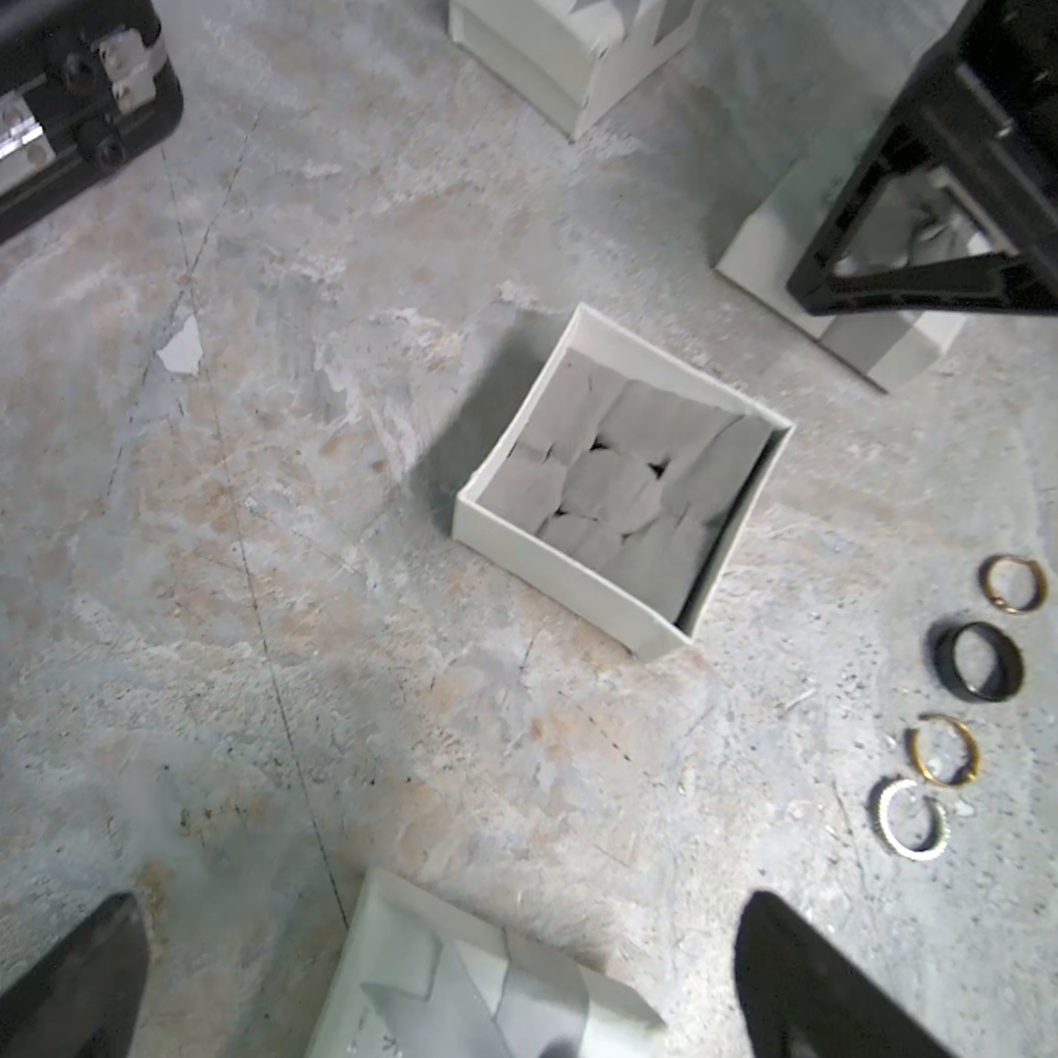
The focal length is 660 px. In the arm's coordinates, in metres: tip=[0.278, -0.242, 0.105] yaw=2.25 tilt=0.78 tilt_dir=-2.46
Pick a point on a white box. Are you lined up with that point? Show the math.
White box: at (579, 586)
Spot straight below the gripper: (439, 840)
Error right in the picture ≈ 0.039 m
Error up in the picture ≈ 0.065 m
Picture right, in the arm's axes = (cos(yaw), sin(yaw)) = (cos(2.25), sin(2.25)) = (-0.628, 0.778)
Picture up, in the arm's axes = (-sin(yaw), cos(yaw)) = (-0.778, -0.628)
Move = error right * picture right + error up * picture up = 0.039 * (-0.628, 0.778) + 0.065 * (-0.778, -0.628) = (-0.075, -0.010) m
Goal = tip + move = (0.278, -0.242) + (-0.075, -0.010) = (0.203, -0.252) m
Length of the move = sqrt((-0.075)^2 + (-0.010)^2) = 0.076 m
Lined up (within 0.02 m)? 0.076 >= 0.02, so no
